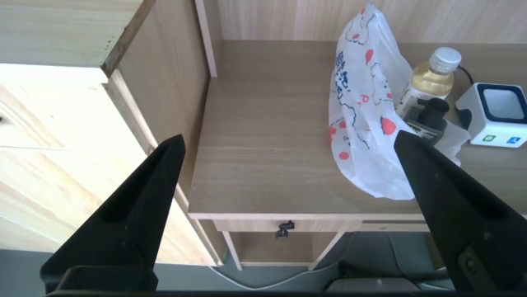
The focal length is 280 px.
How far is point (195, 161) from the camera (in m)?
0.519
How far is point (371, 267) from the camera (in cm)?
109.1
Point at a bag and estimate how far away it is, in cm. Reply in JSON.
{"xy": [372, 73], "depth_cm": 44.7}
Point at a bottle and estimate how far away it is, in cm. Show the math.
Pixel: (431, 85)
Edges: (413, 76), (448, 93)
Apparent size = sqrt((448 - 413)^2 + (93 - 76)^2) = 39 px
Actual size ≈ 6.2 cm
Depth = focal length * actual size / apparent size = 280 * 6.2 / 39 = 44.5 cm
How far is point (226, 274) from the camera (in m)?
1.076
